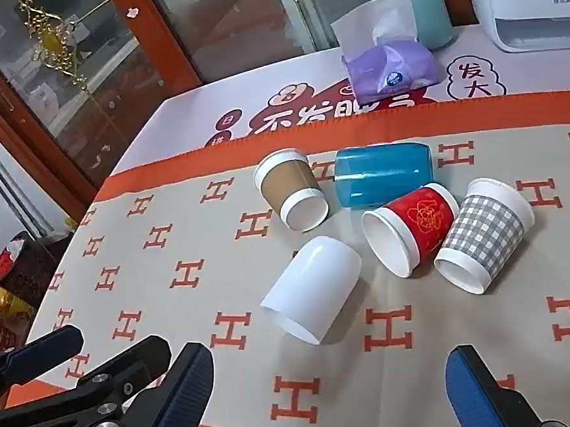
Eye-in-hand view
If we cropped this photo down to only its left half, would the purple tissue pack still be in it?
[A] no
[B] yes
A
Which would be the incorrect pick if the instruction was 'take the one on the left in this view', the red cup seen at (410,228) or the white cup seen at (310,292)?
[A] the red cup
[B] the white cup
A
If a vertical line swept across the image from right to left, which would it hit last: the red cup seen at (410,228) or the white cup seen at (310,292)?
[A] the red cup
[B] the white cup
B
